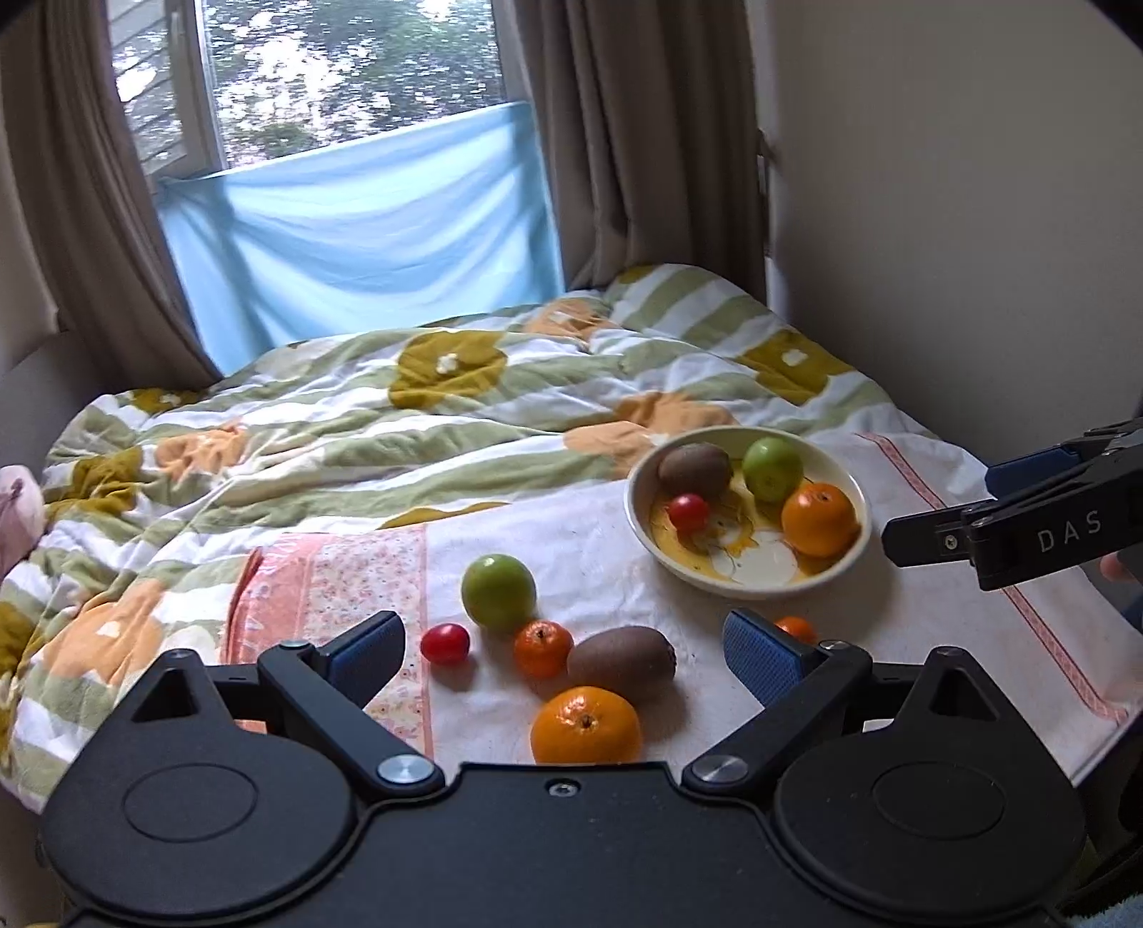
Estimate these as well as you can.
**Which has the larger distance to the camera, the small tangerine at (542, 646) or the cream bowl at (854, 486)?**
The cream bowl

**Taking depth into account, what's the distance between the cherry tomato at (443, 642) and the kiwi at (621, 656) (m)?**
0.121 m

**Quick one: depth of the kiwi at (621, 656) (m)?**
0.305 m

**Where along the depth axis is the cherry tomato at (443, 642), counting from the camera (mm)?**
344 mm

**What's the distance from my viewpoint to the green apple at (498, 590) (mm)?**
349 mm

